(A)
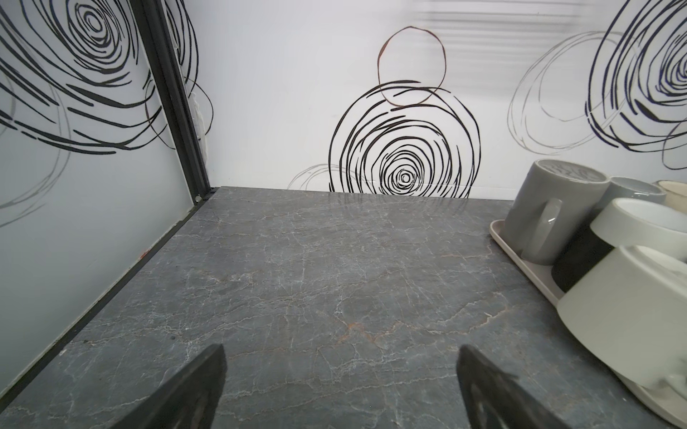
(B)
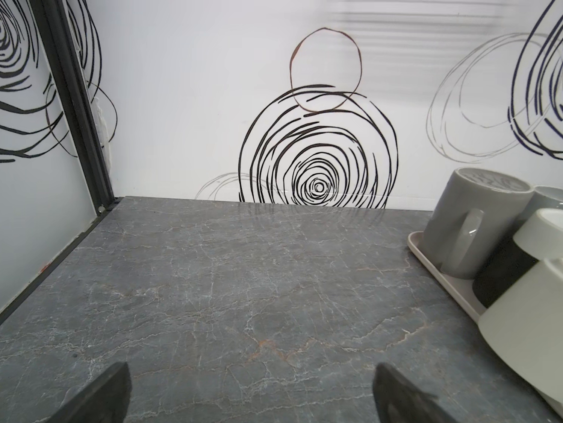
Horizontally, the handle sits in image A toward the right.
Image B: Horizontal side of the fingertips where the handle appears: right
